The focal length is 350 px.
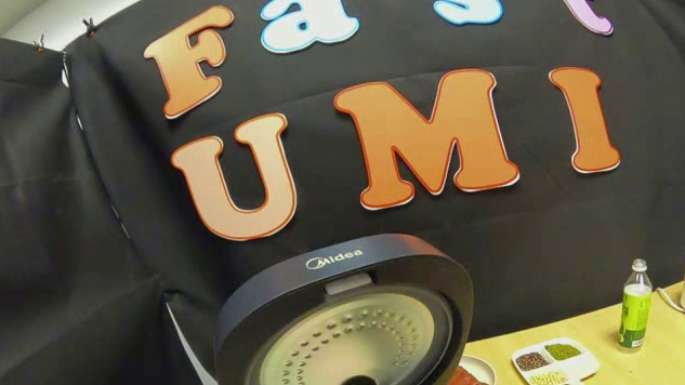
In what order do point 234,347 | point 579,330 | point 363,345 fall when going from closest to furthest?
point 234,347, point 363,345, point 579,330

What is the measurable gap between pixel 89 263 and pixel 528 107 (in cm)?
115.0

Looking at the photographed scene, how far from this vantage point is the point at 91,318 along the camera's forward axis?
2.022ft

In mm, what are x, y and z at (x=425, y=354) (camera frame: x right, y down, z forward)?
(88, 180, 305)

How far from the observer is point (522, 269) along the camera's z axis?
72.6 cm

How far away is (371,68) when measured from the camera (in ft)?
2.47

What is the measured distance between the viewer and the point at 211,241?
3.115 feet

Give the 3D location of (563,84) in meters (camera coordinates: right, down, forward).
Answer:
(0.527, -0.333, 0.686)

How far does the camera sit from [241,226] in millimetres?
877

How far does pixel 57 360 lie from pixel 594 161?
1324 mm

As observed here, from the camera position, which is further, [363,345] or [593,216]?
[593,216]

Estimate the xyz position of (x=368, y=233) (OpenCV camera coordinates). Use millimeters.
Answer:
(60, 105, 787)

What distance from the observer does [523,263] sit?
0.72 meters

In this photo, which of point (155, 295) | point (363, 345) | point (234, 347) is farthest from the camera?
point (155, 295)

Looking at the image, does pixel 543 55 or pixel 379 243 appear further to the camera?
pixel 543 55

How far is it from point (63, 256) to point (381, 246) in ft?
2.62

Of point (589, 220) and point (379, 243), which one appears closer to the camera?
point (379, 243)

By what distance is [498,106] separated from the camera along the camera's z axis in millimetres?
707

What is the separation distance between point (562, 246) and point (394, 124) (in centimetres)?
50.9

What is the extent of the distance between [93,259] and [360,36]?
0.92 metres

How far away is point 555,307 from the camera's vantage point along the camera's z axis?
0.72m

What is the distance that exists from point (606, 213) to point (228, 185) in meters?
0.98

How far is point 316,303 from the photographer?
0.720 feet
